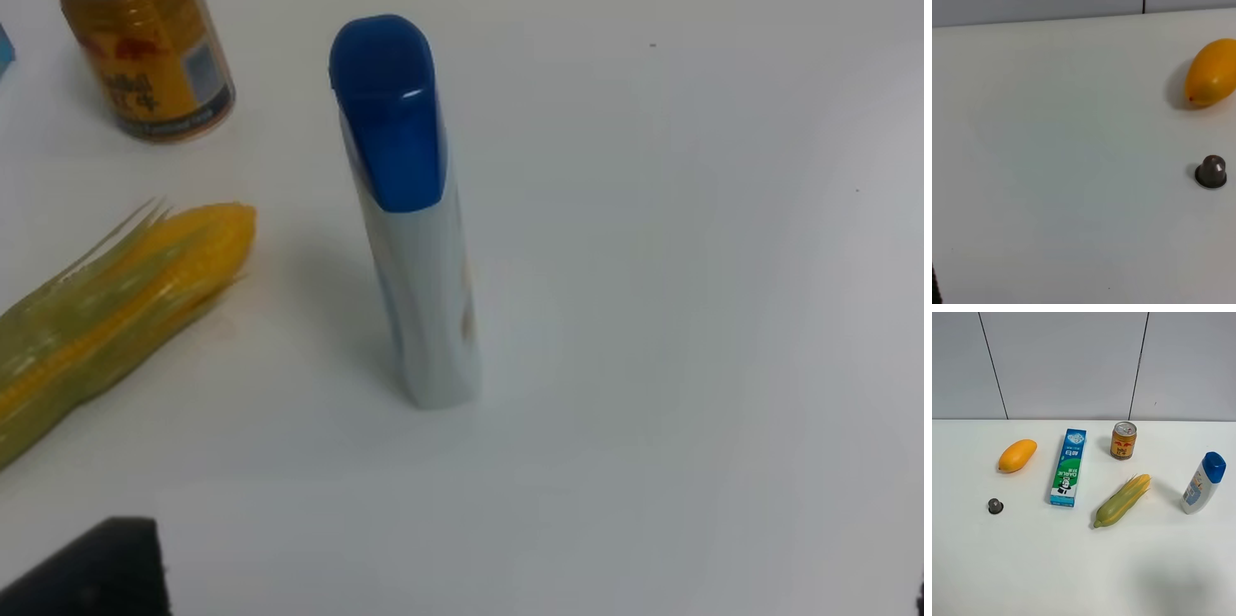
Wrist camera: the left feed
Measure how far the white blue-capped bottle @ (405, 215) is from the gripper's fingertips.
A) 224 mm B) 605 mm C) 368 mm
A)
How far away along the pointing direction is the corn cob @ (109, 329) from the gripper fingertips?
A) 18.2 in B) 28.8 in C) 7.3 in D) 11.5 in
D)
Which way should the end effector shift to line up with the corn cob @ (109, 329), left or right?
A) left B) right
A)
